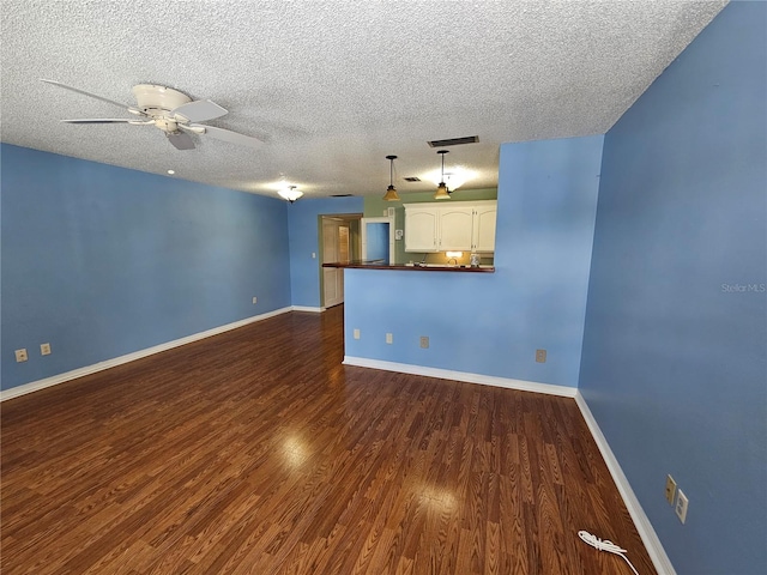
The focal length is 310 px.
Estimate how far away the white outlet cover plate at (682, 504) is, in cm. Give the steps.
Opposite edges: (683, 492), (679, 521)
Physical span ≈ 12.1 cm
Apparent span = sqrt((683 - 679)^2 + (521 - 492)^2) = 29 px
Depth = focal length * physical span / apparent span = 310 * 12.1 / 29 = 129.3 cm
